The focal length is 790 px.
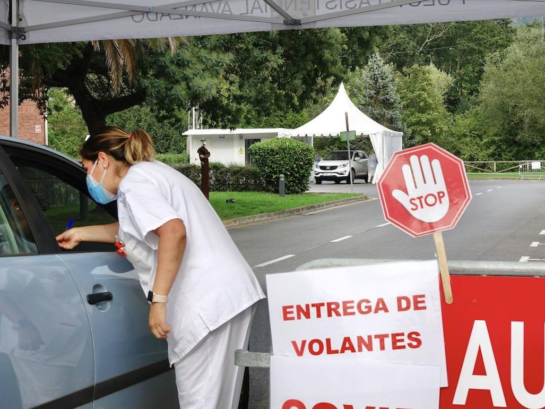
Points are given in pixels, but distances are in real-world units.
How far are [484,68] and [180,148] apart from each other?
27684 millimetres

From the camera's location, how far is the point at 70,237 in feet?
11.3

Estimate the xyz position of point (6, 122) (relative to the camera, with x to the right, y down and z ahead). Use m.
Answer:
(-10.03, -3.10, 29.86)

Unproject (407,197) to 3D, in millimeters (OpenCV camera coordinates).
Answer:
(485, -24, 2808)

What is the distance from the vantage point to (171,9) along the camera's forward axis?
25.1 feet

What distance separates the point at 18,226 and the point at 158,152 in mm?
58938

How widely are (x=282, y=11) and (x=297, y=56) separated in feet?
41.7

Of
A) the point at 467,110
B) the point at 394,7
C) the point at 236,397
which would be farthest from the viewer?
the point at 467,110

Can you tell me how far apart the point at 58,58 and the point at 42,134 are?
65.7 feet

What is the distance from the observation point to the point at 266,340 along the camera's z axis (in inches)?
247

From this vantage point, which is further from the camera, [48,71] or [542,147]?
[542,147]

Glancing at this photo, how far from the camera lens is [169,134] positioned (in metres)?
62.9

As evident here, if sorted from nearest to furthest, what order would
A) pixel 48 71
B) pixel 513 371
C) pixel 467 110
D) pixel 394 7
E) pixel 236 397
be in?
pixel 513 371
pixel 236 397
pixel 394 7
pixel 48 71
pixel 467 110

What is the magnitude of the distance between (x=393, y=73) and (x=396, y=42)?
19988 mm

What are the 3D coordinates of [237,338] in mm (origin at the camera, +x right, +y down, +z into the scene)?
(-142, 541, 3187)

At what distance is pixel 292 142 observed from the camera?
91.4ft

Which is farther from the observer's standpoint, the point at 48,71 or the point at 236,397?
the point at 48,71

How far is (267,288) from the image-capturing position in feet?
9.58

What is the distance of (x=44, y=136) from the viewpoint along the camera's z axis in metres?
31.9

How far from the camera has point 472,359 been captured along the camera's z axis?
270 cm

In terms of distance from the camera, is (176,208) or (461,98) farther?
(461,98)

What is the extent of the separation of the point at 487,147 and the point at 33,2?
57.8 m

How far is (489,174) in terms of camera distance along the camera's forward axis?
2126 inches
